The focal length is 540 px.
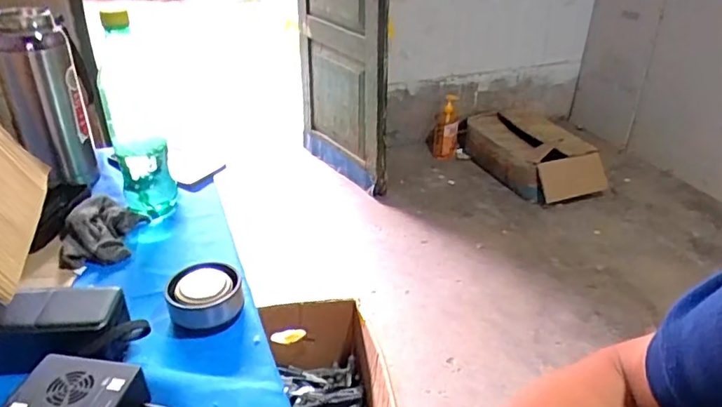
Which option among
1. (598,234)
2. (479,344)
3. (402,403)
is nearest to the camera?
(402,403)

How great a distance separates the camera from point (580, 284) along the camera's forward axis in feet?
4.902

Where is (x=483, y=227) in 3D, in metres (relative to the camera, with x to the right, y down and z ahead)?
(0.386, 0.074, 1.704)

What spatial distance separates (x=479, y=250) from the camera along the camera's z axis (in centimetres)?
160.9

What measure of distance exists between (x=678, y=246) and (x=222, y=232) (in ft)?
5.039

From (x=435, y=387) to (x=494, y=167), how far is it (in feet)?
3.030

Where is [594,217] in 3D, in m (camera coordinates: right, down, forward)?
(0.753, 0.044, 1.746)

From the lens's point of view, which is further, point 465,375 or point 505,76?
point 505,76

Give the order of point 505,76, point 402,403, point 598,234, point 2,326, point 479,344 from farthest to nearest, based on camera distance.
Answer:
point 505,76, point 598,234, point 479,344, point 402,403, point 2,326

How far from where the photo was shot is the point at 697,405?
28.0 centimetres

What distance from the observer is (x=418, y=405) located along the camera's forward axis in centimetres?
117.2

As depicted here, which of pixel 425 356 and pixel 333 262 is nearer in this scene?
pixel 425 356

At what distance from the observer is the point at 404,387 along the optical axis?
1.205 metres

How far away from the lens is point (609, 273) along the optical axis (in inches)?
61.02

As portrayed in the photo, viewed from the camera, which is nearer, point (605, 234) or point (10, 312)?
point (10, 312)

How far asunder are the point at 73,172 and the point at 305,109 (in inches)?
59.64

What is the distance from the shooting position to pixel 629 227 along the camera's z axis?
5.611 ft

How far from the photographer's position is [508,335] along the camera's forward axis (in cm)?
134.9

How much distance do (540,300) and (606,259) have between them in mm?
303

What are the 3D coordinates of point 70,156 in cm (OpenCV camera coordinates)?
(-38.2, -6.1, 71.0)

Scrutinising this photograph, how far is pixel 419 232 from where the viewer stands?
66.31 inches

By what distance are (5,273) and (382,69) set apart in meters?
1.313

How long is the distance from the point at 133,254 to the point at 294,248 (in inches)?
59.86
